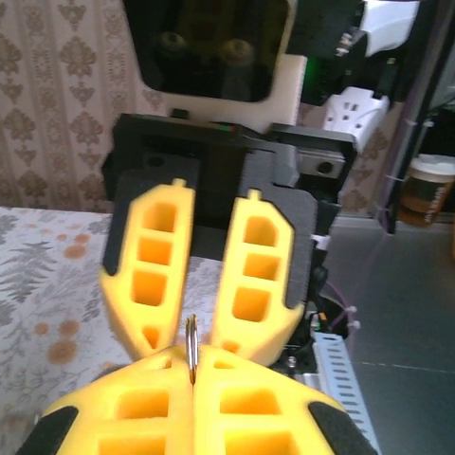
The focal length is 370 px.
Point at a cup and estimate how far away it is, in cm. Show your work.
Pixel: (433, 174)
Edges: (416, 225), (440, 156)
Apparent size = √((440 - 416)² + (225 - 156)²) = 73 px
Real size ≈ 14.3 cm
Depth = focal length · real size / apparent size = 370 · 14.3 / 73 = 72.5 cm
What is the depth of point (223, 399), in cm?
7.2
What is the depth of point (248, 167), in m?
0.130
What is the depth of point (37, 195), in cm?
84.9
